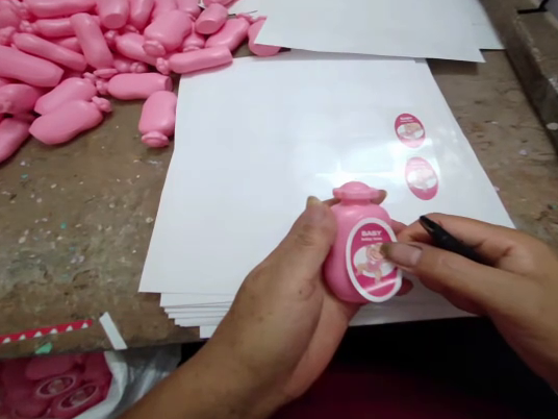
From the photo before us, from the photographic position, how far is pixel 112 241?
30.8 centimetres

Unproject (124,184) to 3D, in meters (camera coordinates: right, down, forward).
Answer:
(-0.155, -0.035, 0.324)

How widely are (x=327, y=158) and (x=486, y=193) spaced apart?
0.136 m

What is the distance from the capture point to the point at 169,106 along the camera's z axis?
32.2cm

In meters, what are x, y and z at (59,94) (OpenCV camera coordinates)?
(-0.248, -0.170, 0.333)

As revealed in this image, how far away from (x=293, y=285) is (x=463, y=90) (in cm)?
31.5

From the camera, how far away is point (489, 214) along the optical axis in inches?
10.72

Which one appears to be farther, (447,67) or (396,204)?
(447,67)

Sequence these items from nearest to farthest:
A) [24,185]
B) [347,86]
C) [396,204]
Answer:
[396,204]
[347,86]
[24,185]

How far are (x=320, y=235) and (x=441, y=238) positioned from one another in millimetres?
59

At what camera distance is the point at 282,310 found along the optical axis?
16.4 centimetres

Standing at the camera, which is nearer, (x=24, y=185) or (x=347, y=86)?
(x=347, y=86)

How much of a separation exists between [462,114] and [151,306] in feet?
1.187

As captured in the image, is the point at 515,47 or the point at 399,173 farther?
the point at 515,47

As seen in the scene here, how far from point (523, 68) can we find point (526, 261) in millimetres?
289

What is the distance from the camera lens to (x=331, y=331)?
20.4cm

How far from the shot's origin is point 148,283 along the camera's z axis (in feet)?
0.898

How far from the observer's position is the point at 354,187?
18.8 centimetres

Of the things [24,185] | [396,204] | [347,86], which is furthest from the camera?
[24,185]

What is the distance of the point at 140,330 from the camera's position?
0.931 ft

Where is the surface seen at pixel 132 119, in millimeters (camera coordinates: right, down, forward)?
(-169, -135, 349)

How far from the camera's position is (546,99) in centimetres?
28.2

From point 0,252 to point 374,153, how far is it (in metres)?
0.365
